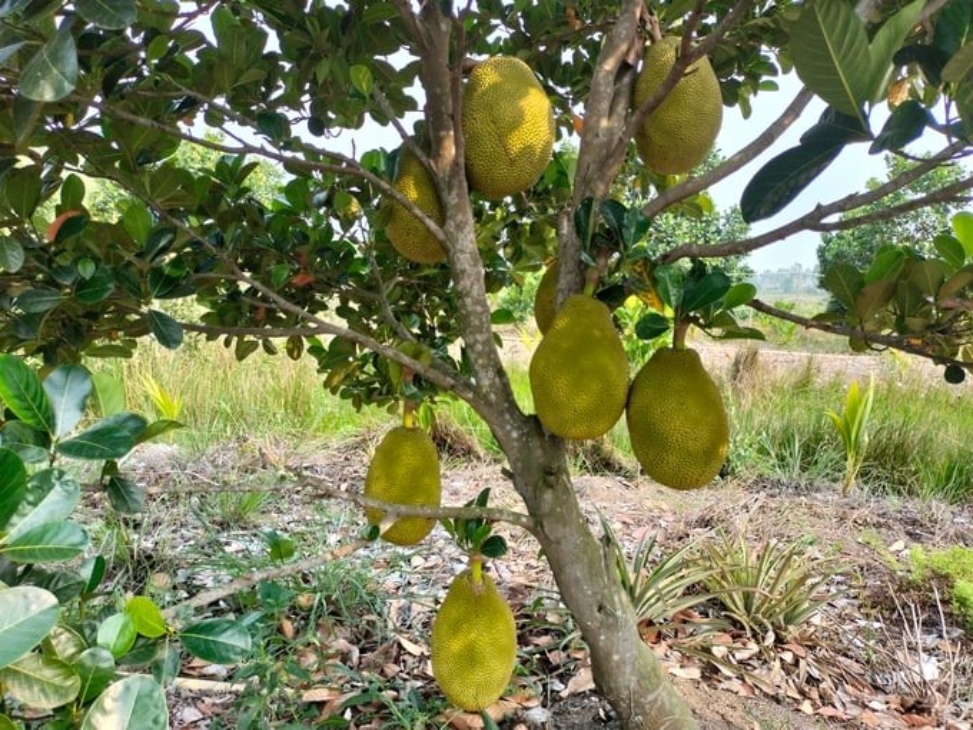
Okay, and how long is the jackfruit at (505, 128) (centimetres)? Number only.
38.5

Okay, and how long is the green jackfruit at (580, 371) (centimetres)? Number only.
34.9

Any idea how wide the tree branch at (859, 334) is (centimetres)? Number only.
2.1

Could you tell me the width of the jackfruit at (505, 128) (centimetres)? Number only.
25.0

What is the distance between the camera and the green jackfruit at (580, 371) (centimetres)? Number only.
224.9

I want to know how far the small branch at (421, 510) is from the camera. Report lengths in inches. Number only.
91.8

